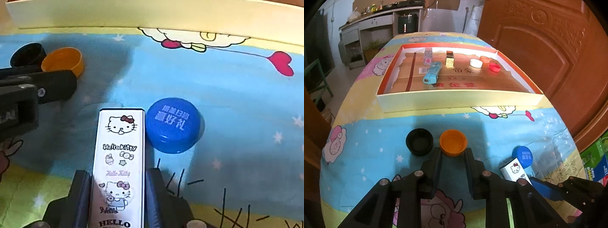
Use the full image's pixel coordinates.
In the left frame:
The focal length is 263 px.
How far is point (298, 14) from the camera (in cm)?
14.8
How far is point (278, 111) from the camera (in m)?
0.137
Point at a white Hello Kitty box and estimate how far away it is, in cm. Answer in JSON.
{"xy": [120, 179], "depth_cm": 11.8}
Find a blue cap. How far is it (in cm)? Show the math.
Position in the image: (175, 126)
Endpoints: (174, 97), (174, 154)
Apparent size = 154 − 97 = 57 px
True size ≈ 3.0 cm
Distance = focal length × true size / apparent size = 263 × 3.0 / 57 = 13.8 cm
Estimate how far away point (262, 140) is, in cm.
12.8
